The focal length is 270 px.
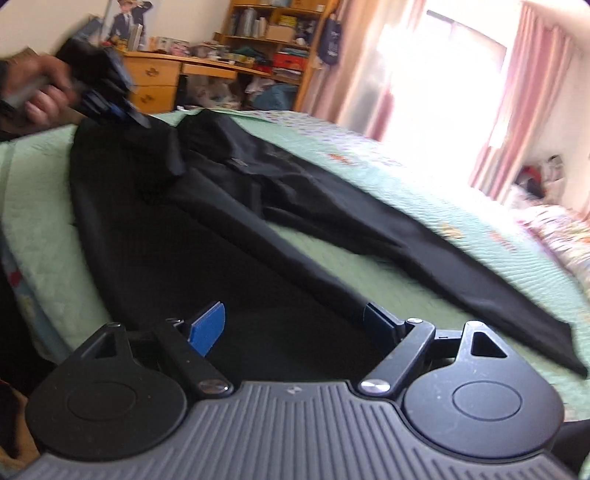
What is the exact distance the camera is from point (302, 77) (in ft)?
6.78

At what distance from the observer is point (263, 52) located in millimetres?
2086

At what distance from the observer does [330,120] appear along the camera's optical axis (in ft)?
7.68

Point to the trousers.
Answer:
[258,207]

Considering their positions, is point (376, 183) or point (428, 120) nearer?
point (376, 183)

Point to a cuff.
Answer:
(568, 347)

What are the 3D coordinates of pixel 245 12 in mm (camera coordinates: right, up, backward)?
(-477, 2138, -1882)

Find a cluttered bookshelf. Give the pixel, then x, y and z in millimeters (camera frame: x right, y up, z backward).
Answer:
(273,41), at (-199, 1762, -1952)

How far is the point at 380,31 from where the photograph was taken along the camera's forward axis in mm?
1898

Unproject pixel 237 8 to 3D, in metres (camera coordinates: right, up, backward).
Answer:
(-0.561, 2.240, -1.898)

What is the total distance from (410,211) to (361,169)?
0.27 meters

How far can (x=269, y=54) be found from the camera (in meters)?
2.08

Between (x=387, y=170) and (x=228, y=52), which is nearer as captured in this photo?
(x=387, y=170)

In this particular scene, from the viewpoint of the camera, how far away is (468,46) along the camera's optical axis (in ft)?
5.68

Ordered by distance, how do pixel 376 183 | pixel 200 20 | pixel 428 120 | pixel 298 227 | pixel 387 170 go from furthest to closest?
pixel 428 120
pixel 200 20
pixel 387 170
pixel 376 183
pixel 298 227

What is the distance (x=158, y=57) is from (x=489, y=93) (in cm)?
271.6

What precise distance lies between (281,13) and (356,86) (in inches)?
40.15

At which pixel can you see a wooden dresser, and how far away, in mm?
(155,83), 1215 mm

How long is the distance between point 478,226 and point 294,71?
2.00 m

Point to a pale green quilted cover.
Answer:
(424, 195)

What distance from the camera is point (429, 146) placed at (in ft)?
7.45

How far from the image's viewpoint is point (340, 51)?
2.07m
